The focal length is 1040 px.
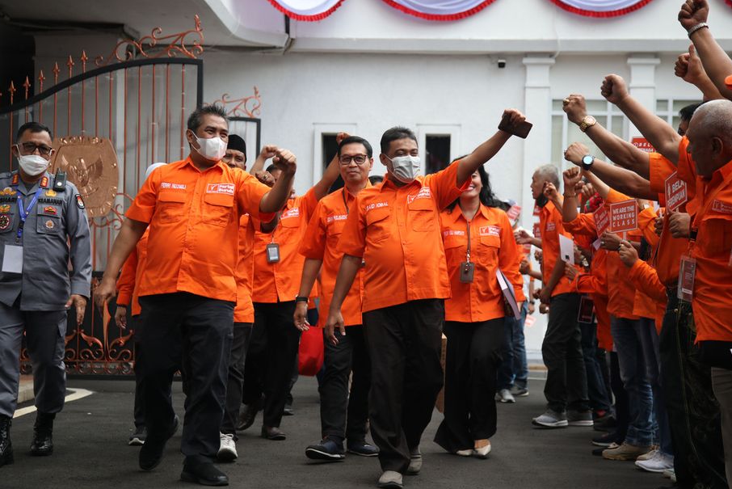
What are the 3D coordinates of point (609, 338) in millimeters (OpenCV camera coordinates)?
(1883, 724, 7989)

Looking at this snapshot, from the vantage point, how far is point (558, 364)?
9176mm

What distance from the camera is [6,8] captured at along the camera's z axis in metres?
12.8

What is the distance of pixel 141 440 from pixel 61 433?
0.82 meters

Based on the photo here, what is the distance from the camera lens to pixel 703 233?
15.1ft

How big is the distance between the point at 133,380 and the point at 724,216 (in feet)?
26.0

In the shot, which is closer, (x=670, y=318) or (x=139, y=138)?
(x=670, y=318)

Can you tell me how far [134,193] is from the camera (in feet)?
41.0

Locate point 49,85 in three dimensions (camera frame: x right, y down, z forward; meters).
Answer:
(-4.24, -2.13, 13.93)

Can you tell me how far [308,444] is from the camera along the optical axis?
25.2 ft

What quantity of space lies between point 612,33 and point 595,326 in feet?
23.9

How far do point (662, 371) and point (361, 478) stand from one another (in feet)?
6.28

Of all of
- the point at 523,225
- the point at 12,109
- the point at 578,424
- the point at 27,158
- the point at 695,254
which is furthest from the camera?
the point at 523,225

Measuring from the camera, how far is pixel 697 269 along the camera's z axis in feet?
15.3

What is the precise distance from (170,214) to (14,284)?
4.40ft

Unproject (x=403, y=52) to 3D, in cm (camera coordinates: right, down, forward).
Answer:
(57, -291, 1574)

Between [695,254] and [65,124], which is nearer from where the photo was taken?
[695,254]

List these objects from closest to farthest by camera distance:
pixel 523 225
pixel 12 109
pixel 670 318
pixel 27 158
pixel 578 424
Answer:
pixel 670 318, pixel 27 158, pixel 578 424, pixel 12 109, pixel 523 225

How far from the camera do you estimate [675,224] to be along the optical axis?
5015 mm

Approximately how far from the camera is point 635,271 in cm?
629

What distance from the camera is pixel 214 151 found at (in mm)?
6257

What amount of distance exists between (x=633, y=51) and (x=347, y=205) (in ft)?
30.6
